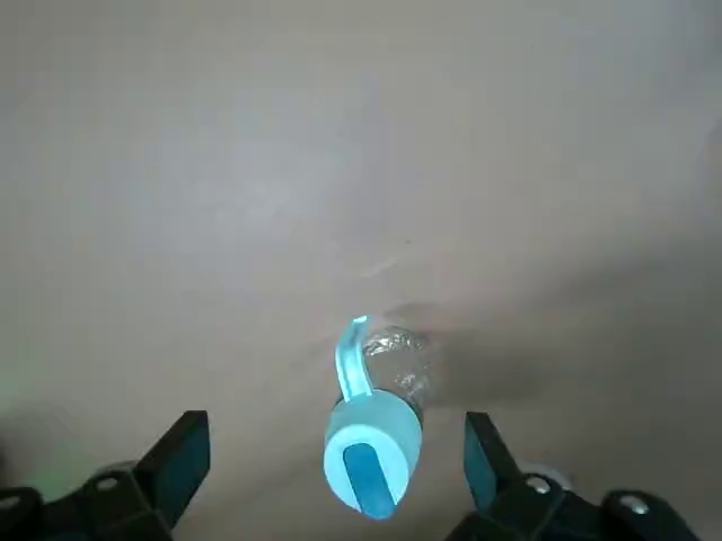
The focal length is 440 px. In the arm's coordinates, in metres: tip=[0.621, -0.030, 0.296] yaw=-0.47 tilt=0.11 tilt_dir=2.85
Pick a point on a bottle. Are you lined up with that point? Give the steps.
Bottle: at (372, 451)
Going straight down, the gripper lands at: (390, 283)
Error right in the picture ≈ 0.001 m
Error up in the picture ≈ -0.072 m
Picture right, in the arm's axes = (cos(yaw), sin(yaw)) = (cos(-0.47), sin(-0.47)) = (0.892, -0.453)
Picture up, in the arm's axes = (-sin(yaw), cos(yaw)) = (0.453, 0.892)
Move = error right × picture right + error up × picture up = 0.001 × (0.892, -0.453) + (-0.072) × (0.453, 0.892) = (-0.032, -0.065) m
New position = tip + move = (0.621, -0.030) + (-0.032, -0.065) = (0.589, -0.095) m
Distance to move = √((-0.032)² + (-0.065)²) = 0.072 m
Lined up (within 0.02 m)? 0.072 ≥ 0.02, so no
